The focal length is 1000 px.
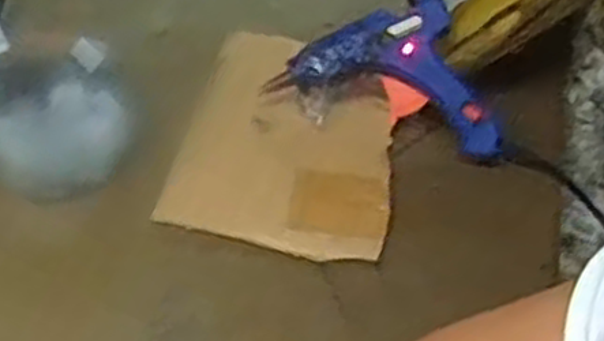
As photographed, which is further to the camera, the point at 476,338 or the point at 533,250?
the point at 533,250

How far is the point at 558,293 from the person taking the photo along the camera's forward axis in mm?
363

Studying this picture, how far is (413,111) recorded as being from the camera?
0.60 metres

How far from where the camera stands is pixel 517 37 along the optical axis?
0.60 meters

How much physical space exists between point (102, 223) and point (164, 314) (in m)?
0.07

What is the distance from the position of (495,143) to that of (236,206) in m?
0.16

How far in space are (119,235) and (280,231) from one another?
0.09m

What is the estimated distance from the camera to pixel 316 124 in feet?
2.00

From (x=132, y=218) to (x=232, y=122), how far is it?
9.1 cm

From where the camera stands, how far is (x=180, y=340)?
1.677 feet

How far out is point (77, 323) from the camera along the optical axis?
0.51 meters

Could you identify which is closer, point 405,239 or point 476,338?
point 476,338

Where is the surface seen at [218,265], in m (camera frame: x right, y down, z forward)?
(-0.045, 0.052, 0.544)

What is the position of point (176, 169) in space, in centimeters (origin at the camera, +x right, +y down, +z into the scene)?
(-7.2, 0.0, 57.3)

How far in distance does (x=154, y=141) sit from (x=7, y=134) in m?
0.08

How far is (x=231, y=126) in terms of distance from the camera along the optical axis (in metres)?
0.60

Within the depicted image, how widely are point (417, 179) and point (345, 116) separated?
62 mm

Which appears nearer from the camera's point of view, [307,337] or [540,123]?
[307,337]

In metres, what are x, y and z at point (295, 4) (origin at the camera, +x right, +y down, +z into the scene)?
(-0.005, -0.117, 0.706)

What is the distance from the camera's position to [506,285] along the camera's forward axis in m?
0.57

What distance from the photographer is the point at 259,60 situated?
0.63 meters

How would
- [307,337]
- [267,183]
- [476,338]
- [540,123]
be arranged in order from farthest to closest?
[540,123], [267,183], [307,337], [476,338]

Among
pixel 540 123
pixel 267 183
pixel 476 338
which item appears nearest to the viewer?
pixel 476 338
